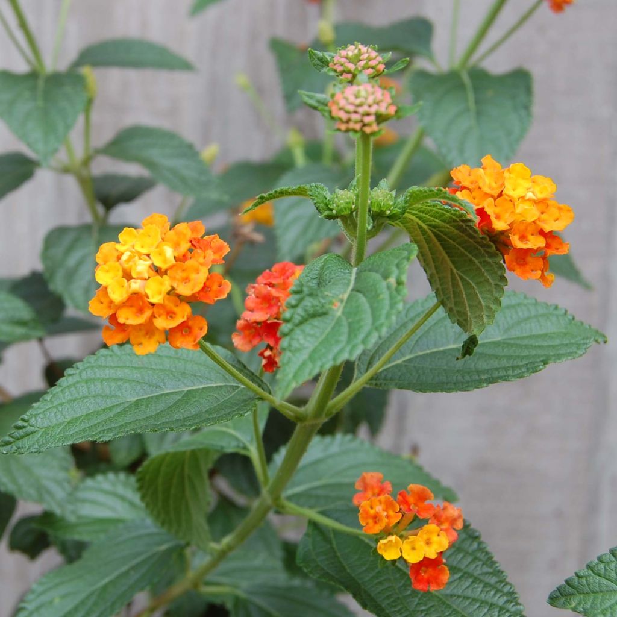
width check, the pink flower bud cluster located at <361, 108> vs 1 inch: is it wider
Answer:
No.
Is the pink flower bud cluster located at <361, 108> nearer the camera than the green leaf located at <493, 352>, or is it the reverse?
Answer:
The pink flower bud cluster, I think.
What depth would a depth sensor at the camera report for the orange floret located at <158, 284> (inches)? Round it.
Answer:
Around 11 inches.
